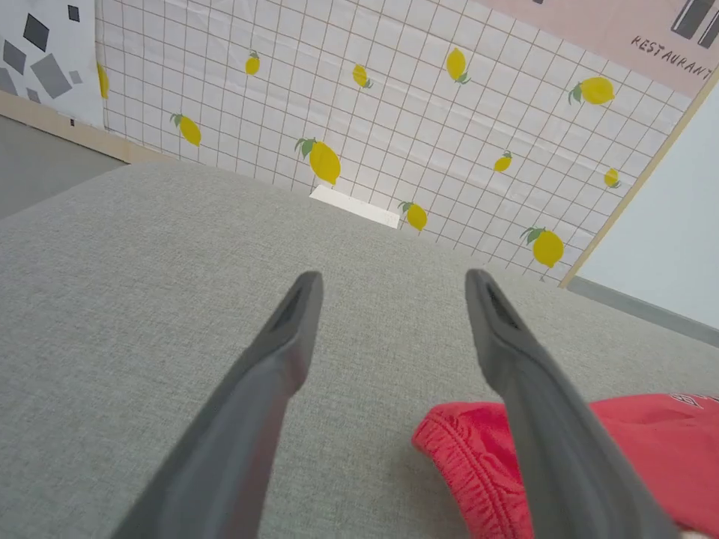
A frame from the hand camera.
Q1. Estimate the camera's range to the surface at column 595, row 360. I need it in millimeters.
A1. 309

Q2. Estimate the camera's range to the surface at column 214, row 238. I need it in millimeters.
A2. 305

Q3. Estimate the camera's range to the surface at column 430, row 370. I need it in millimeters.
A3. 247

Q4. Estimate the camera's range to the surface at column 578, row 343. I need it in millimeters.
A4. 322

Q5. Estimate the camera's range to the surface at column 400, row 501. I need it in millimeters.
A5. 178

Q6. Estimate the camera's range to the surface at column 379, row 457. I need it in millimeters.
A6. 192

